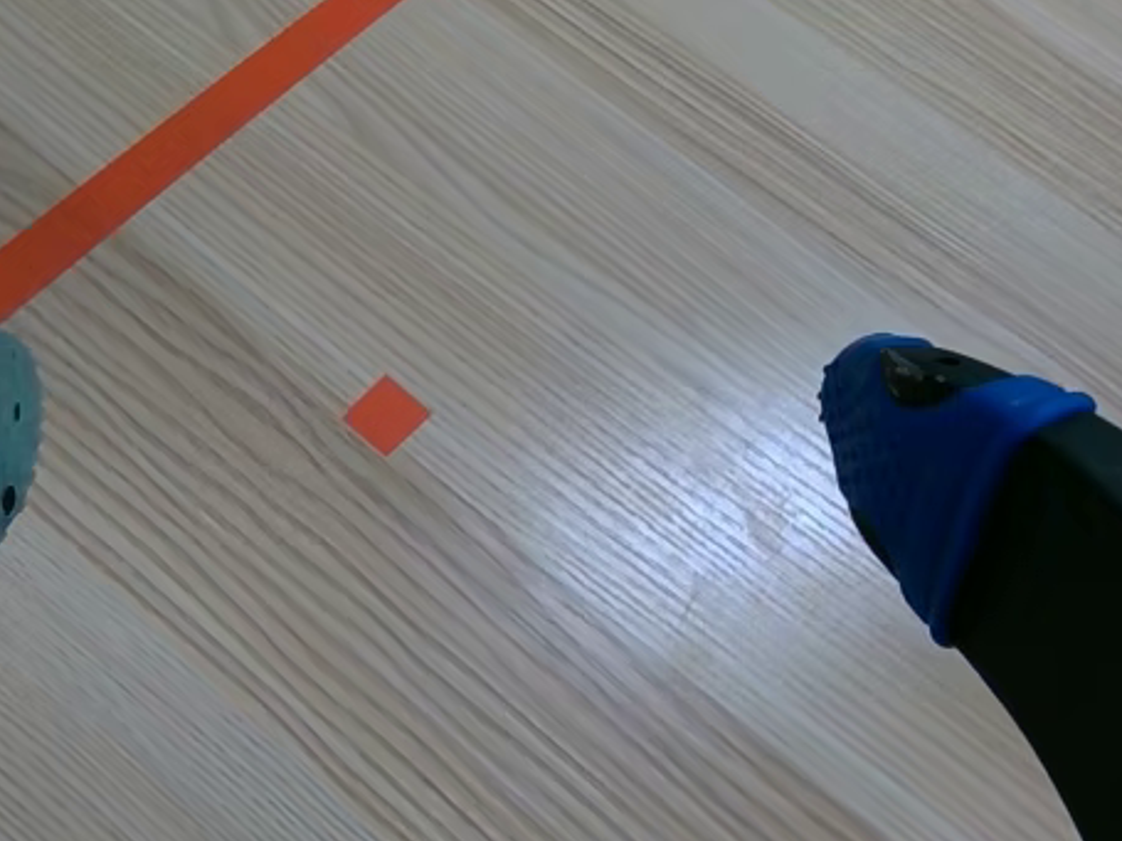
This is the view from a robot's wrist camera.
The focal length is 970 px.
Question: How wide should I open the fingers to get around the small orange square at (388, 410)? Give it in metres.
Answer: 0.020 m.

